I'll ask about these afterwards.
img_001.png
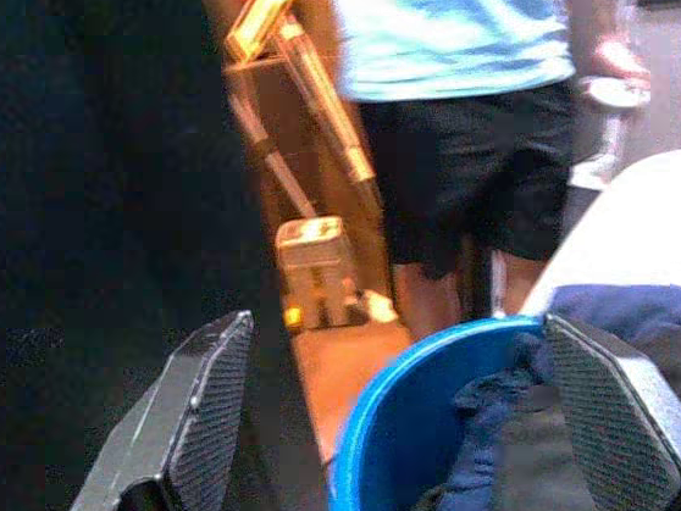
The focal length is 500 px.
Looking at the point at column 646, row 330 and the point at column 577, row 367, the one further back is the point at column 646, row 330.
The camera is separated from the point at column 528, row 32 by 702 millimetres.
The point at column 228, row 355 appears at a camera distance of 94 millimetres.
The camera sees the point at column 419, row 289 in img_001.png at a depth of 971 millimetres.
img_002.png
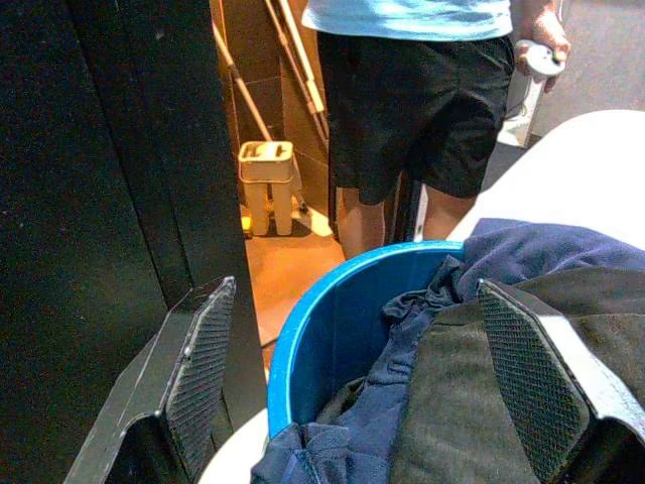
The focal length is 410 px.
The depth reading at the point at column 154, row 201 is 492 millimetres.
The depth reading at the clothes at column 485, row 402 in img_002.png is 281 millimetres.
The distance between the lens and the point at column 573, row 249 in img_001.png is 470 millimetres.
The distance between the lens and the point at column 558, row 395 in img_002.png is 75 millimetres.
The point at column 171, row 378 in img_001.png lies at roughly 82 millimetres from the camera.
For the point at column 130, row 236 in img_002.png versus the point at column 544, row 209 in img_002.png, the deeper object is the point at column 130, row 236 in img_002.png.
